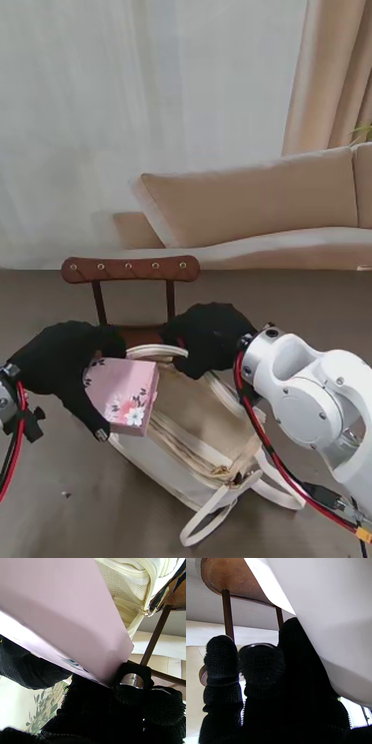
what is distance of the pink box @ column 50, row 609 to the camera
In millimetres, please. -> Along the camera's viewing axis, the pink box @ column 50, row 609 is 61 mm out.
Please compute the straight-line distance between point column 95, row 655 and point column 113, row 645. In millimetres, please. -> The vector from point column 95, row 655 to point column 113, row 645 has a length of 17 mm.
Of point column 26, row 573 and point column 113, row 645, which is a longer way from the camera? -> Comparing point column 26, row 573 with point column 113, row 645, the object at greater depth is point column 113, row 645.
